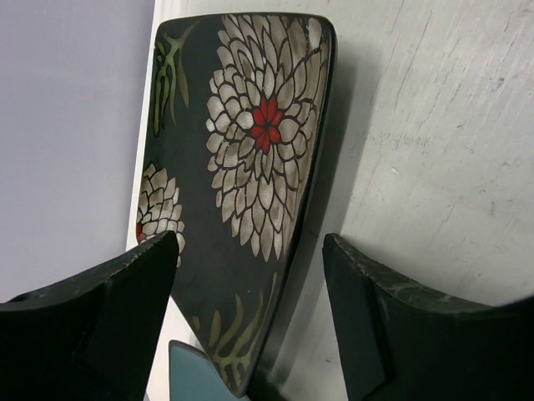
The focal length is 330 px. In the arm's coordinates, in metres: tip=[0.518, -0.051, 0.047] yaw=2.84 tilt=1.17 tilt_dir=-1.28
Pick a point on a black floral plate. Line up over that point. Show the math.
Black floral plate: at (239, 91)
Spot straight below the gripper: (281, 237)
Gap right in the image ≈ -0.041 m
Gap up in the image ≈ 0.081 m
Image right, in the arm's axes = (cos(yaw), sin(yaw)) = (cos(2.84), sin(2.84)) = (-0.955, 0.297)
Image up, in the arm's axes = (-sin(yaw), cos(yaw)) = (-0.297, -0.955)
Move = gap right × image right + gap up × image up = -0.041 × (-0.955, 0.297) + 0.081 × (-0.297, -0.955) = (0.015, -0.090) m
New position = tip + move = (0.518, -0.051) + (0.015, -0.090) = (0.533, -0.141) m
Distance to move = √(0.015² + (-0.090)²) = 0.091 m
Already lined up (within 0.02 m)? 0.091 ≥ 0.02, so no
